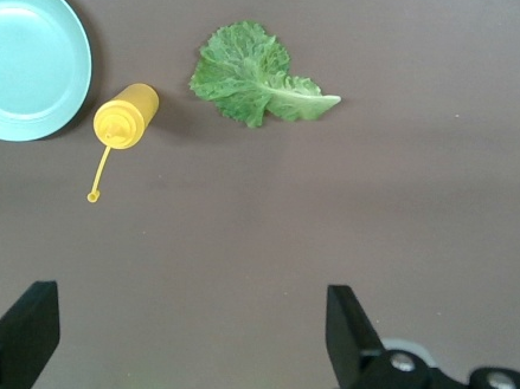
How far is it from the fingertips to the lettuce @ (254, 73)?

About 39.8 centimetres from the lettuce @ (254, 73).

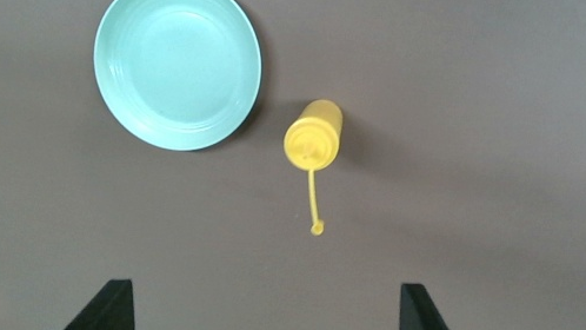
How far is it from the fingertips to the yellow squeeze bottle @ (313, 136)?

About 23.4 centimetres from the yellow squeeze bottle @ (313, 136).

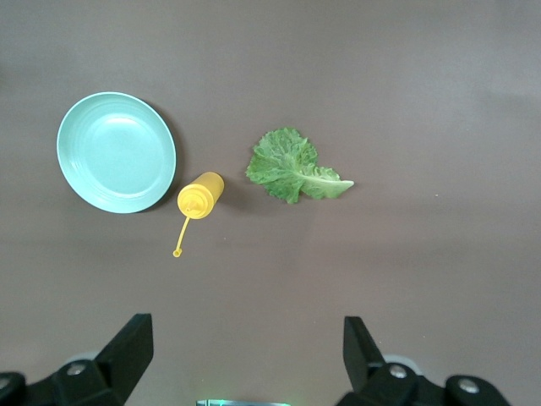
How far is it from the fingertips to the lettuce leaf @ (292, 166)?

About 39.8 centimetres from the lettuce leaf @ (292, 166).

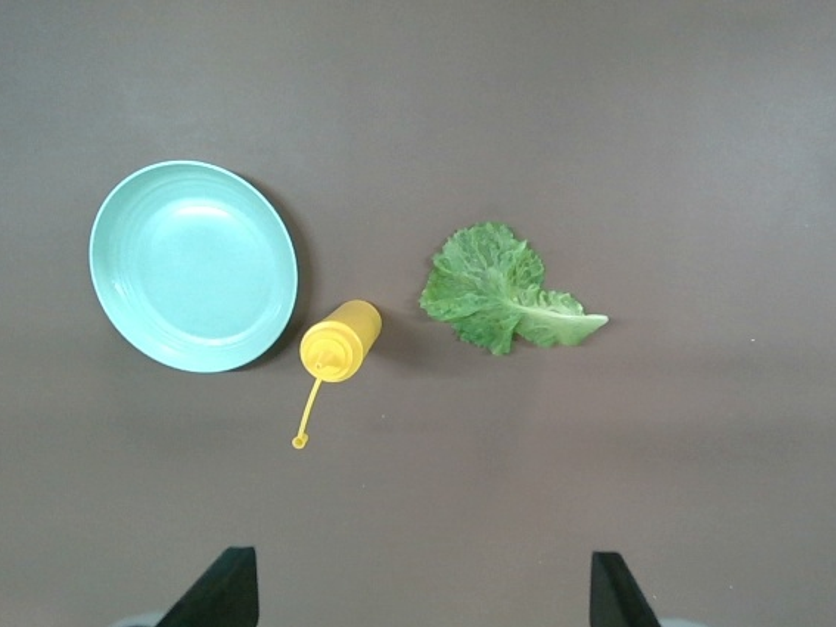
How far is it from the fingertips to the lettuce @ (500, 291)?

About 39.9 centimetres from the lettuce @ (500, 291).

